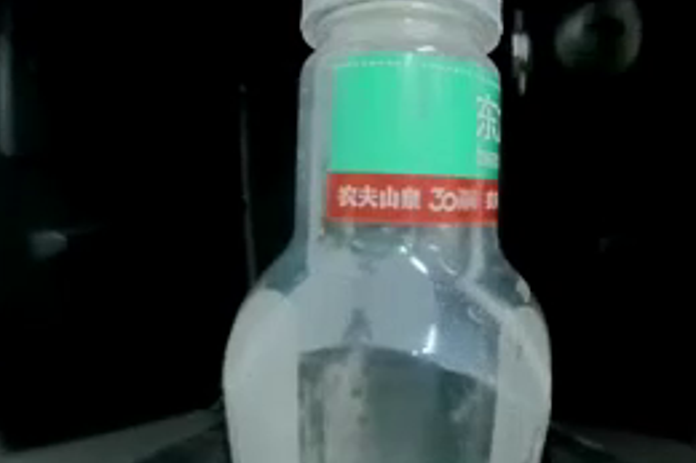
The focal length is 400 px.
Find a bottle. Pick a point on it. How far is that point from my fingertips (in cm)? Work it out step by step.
Where the fingertips would meet: at (362, 410), depth ≈ 10.7 cm
Bottle: at (386, 359), depth ≈ 5.9 cm
Forward = object depth − fingertip depth = 5.9 − 10.7 = -4.8 cm
Right of the fingertips ≈ 0.7 cm
Down from the fingertips ≈ -3.2 cm
Distance = √(forward² + right² + down²) = √((-4.8)² + 0.7² + (-3.2)²) = 5.8 cm
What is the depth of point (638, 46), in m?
0.122
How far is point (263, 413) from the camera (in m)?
0.064
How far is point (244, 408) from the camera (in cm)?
6.5
